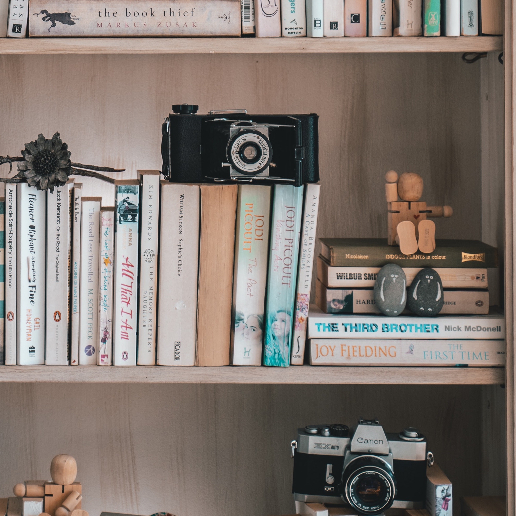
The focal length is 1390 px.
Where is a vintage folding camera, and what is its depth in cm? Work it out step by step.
Location: (240, 148)
Edges: (164, 144), (316, 150)
Apparent span = √((316 − 164)² + (150 − 144)²) = 152 px
Physical span ≈ 16.1 cm
Distance from the camera = focal length × physical span ÷ apparent span = 1390 × 16.1 ÷ 152 = 147.2 cm
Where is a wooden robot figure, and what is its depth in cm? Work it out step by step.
Location: (410, 214)
Edges: (393, 169), (426, 255)
Apparent span = √((426 − 393)² + (255 − 169)²) = 92 px
Physical span ≈ 10.0 cm
Distance from the camera = focal length × physical span ÷ apparent span = 1390 × 10.0 ÷ 92 = 151.1 cm
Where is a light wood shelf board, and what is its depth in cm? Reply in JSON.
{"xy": [131, 375], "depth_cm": 147.7}
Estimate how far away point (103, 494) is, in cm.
170.8
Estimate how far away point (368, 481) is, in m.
1.473
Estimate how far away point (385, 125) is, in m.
1.690
